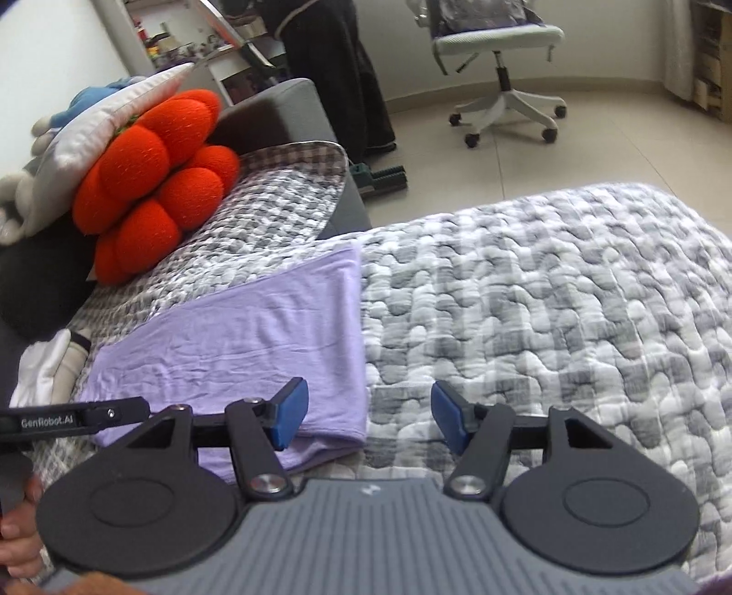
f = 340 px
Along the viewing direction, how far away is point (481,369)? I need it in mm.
about 179 millimetres
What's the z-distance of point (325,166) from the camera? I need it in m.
about 0.606 metres
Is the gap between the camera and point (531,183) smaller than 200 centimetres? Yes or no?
yes
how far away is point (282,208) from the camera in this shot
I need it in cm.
about 54.1 centimetres
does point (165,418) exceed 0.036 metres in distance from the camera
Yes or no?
yes
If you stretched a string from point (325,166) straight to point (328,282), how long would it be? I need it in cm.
about 42.7 centimetres
